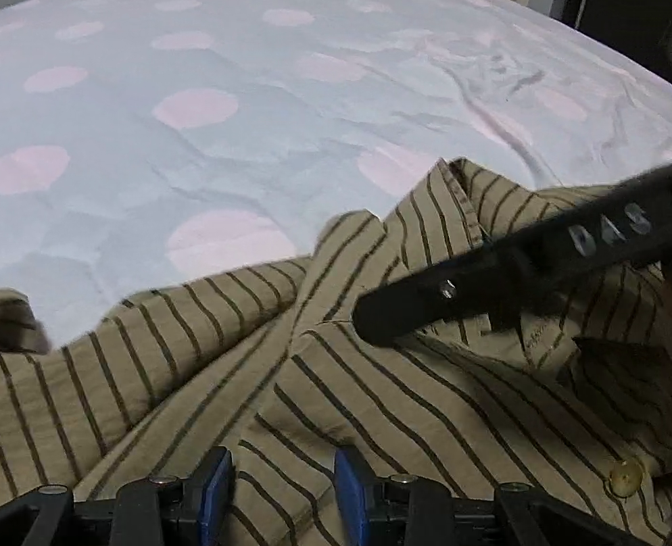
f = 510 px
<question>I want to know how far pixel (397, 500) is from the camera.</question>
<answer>roughly 10.6 centimeters</answer>
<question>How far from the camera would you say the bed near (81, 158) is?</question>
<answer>roughly 27.8 centimeters</answer>
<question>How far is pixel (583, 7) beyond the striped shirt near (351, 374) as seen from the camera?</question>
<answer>roughly 135.9 centimeters</answer>
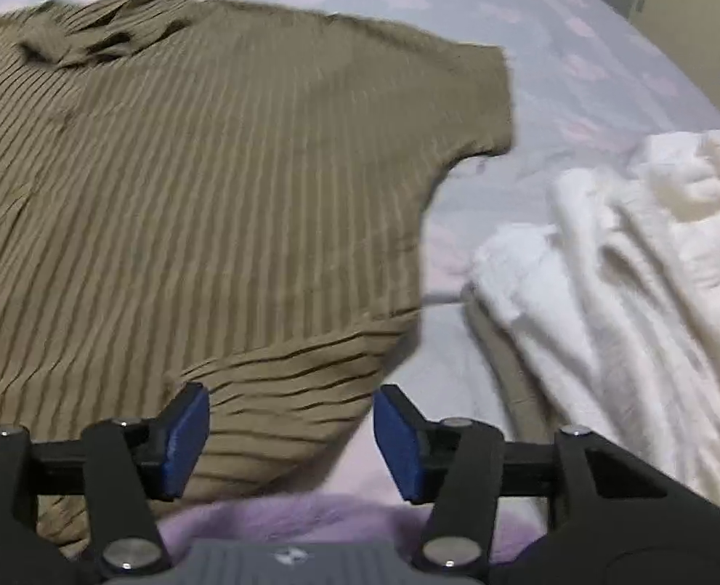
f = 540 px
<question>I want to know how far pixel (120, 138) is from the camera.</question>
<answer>roughly 40.1 centimeters</answer>
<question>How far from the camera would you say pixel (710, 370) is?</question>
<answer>roughly 21.1 centimeters</answer>
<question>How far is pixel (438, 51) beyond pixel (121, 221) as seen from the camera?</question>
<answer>roughly 21.3 centimeters</answer>
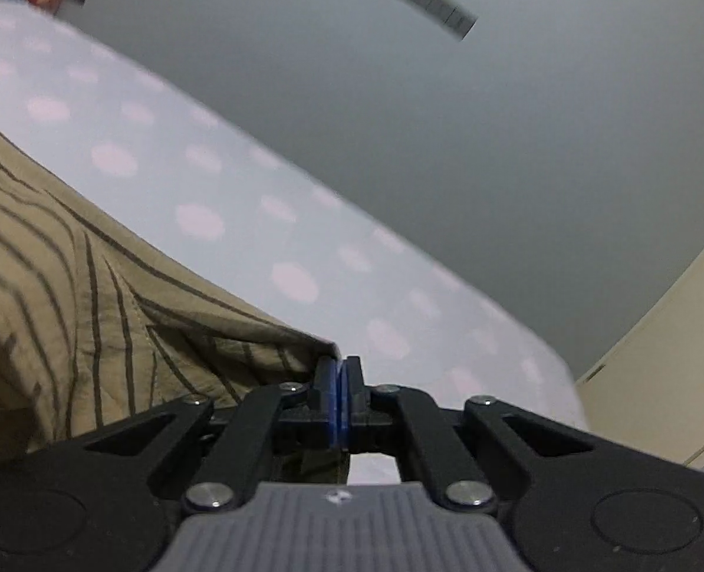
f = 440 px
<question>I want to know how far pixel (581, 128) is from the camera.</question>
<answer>roughly 128.0 centimeters</answer>
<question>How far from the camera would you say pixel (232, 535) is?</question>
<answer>roughly 4.8 centimeters</answer>
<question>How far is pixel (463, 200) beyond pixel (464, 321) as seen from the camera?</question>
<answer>roughly 61.8 centimeters</answer>
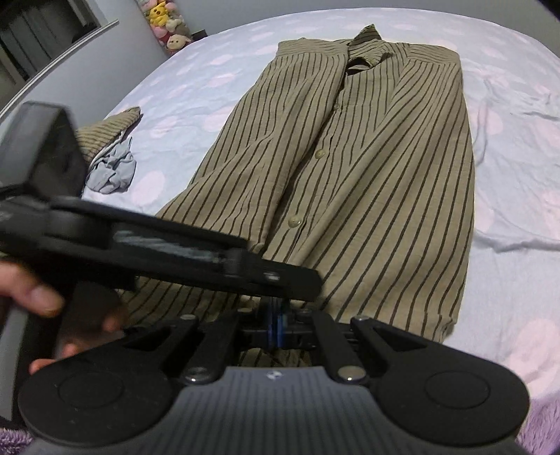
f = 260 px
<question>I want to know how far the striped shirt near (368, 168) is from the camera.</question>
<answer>roughly 24.6 centimeters</answer>
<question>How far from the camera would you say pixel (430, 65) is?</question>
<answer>roughly 32.6 centimeters</answer>
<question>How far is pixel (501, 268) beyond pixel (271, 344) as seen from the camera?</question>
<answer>roughly 8.4 centimeters</answer>
